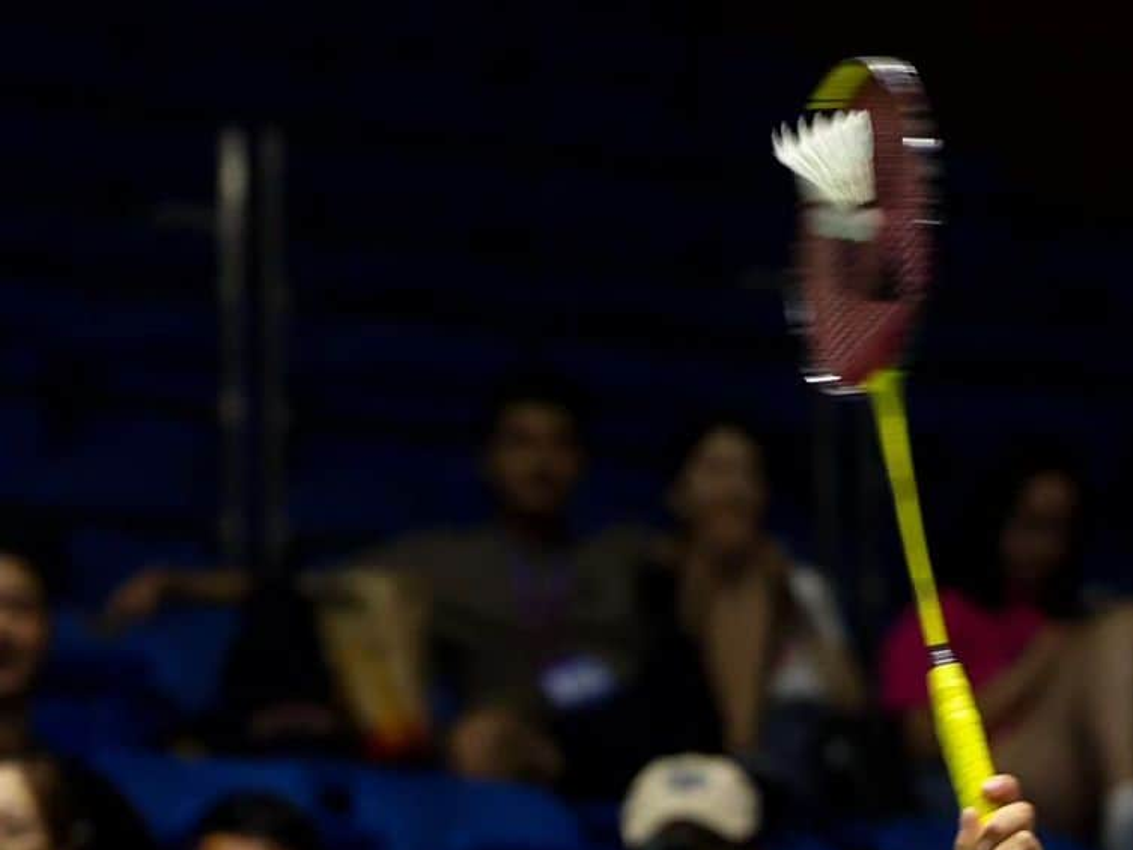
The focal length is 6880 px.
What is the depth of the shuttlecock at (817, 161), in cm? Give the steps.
Endpoints: (773, 155), (874, 155)
True size ≈ 8.2 cm
Apparent size = 874 − 773 = 101 px
Depth = focal length × true size ÷ apparent size = 6880 × 8.2 ÷ 101 = 558.6 cm
